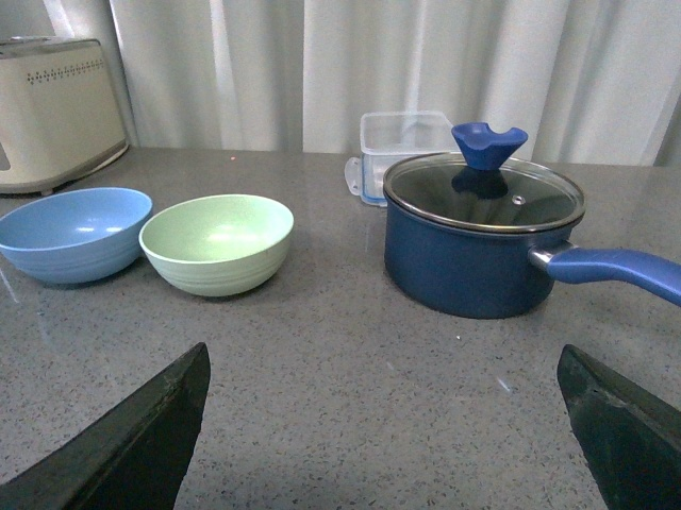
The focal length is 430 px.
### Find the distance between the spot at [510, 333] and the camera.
~343 millimetres

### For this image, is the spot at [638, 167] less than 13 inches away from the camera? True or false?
false

